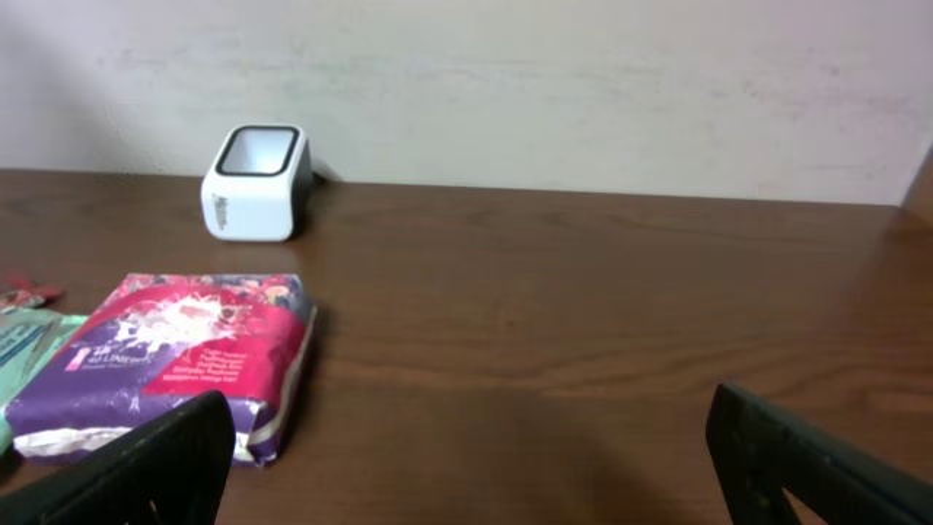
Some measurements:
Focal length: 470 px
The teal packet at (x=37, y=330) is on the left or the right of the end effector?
left
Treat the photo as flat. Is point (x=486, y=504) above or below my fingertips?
below
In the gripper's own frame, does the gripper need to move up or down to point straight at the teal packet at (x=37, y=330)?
down
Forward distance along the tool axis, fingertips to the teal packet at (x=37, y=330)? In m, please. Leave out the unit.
0.186
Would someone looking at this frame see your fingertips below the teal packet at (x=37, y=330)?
yes
